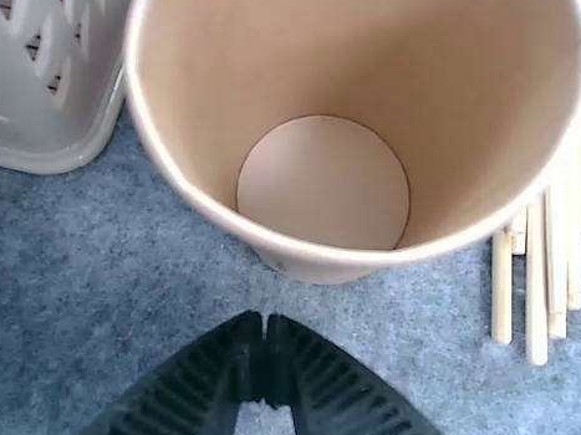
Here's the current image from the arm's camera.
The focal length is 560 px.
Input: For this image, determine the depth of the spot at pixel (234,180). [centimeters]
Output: 16.9cm.
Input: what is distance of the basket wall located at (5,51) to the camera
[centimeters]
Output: 12.7cm.
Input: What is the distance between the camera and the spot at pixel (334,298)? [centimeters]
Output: 16.6cm.
